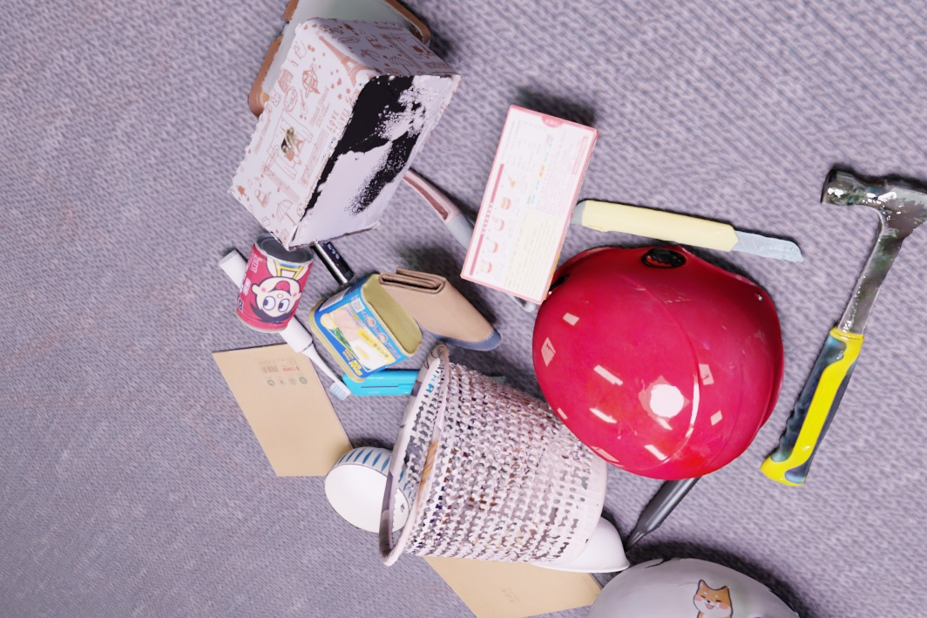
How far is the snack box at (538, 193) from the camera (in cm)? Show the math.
Edge pixels: (554, 117), (502, 292)
Actual span ~ 15.8 cm
Span in the image = sqrt((554 - 502)**2 + (292 - 117)**2) = 183 px
Focal length ~ 800 px
Distance = focal length * actual span / span in the image = 800 * 15.8 / 183 = 69.1 cm
